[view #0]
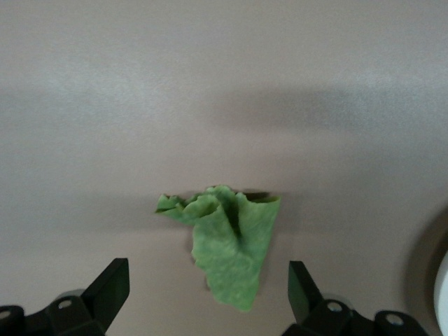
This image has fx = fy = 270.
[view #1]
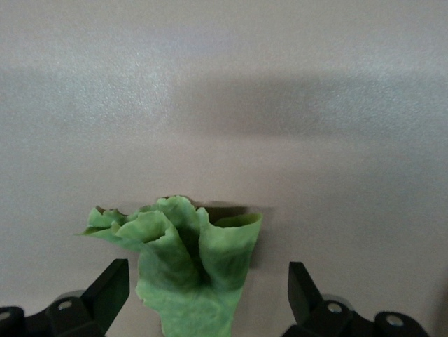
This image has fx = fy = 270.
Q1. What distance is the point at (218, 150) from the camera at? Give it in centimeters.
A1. 15.7

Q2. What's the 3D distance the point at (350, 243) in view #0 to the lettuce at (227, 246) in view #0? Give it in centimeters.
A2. 11.7

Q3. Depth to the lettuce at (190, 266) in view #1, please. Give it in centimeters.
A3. 15.4

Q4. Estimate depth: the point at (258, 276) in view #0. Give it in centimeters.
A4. 23.9

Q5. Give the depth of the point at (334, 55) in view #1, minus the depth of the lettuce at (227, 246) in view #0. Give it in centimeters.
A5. -8.5

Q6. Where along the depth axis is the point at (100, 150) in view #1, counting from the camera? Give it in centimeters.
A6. 15.7

